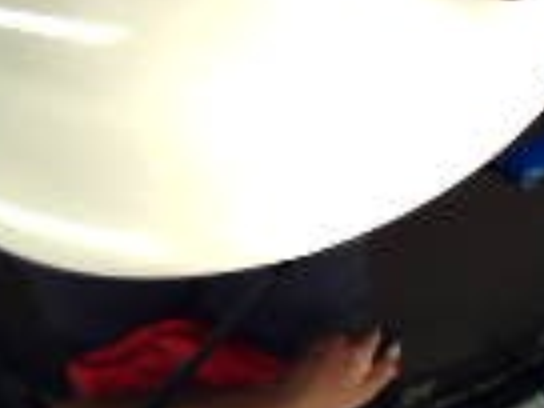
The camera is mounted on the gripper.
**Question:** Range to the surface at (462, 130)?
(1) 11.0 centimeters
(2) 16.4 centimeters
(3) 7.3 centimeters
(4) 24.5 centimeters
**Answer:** 2

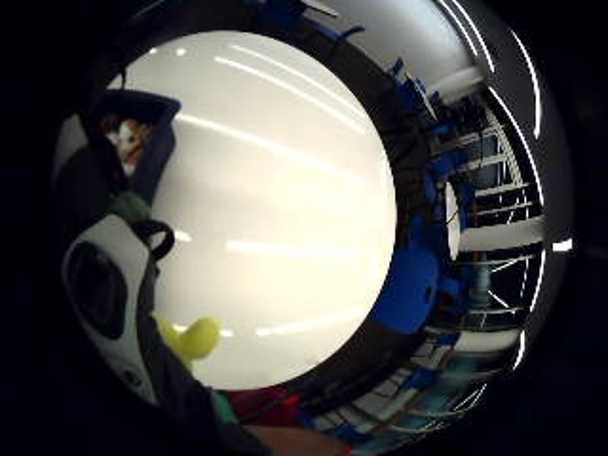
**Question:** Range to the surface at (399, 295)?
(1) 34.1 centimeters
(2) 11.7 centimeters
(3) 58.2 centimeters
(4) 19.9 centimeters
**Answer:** 3

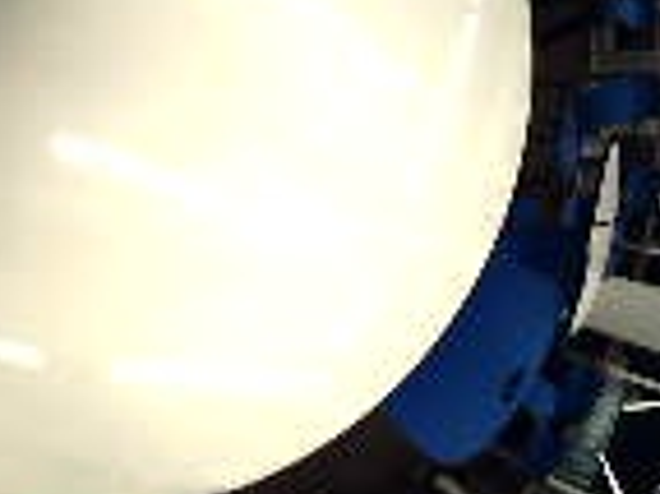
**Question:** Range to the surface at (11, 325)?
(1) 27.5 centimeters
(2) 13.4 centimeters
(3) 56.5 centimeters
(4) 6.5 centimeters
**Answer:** 2

